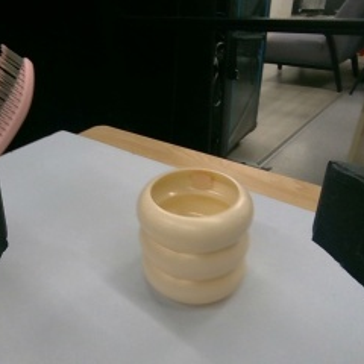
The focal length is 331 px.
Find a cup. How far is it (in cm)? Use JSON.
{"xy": [194, 234], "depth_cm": 26.1}
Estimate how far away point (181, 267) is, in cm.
28.2
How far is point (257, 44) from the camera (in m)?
1.78
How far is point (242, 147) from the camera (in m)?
2.13
